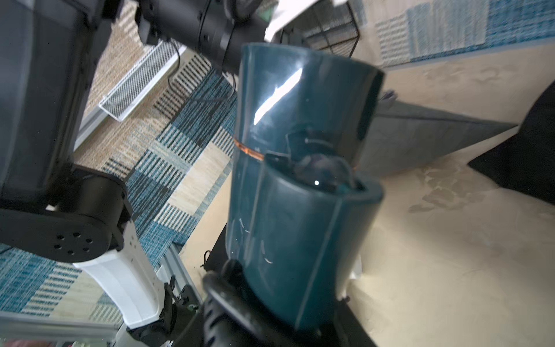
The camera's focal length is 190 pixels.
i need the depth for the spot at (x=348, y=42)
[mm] 546 mm
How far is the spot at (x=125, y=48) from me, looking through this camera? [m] 0.55 m
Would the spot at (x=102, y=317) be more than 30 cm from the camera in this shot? Yep
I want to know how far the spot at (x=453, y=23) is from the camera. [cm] 41 cm
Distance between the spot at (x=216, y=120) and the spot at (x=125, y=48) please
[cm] 32 cm
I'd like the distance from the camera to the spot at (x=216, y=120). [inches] 30 in
